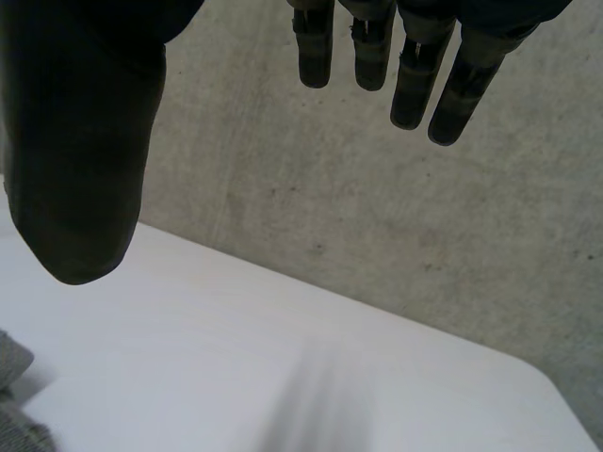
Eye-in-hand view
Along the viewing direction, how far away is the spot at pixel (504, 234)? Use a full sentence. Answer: Judging by eye, the spot at pixel (504, 234) is 63 cm from the camera.
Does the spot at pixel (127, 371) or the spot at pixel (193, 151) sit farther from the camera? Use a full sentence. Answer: Of the spot at pixel (127, 371) and the spot at pixel (193, 151), the one with the larger depth is the spot at pixel (193, 151).
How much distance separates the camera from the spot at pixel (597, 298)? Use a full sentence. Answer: From where the picture was taken, the spot at pixel (597, 298) is about 61 cm away.
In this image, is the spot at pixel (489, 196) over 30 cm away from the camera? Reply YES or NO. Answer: YES
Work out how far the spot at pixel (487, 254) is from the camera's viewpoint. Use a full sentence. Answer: The spot at pixel (487, 254) appears at a camera distance of 64 cm.
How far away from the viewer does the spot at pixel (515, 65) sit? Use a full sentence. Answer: The spot at pixel (515, 65) appears at a camera distance of 57 cm.
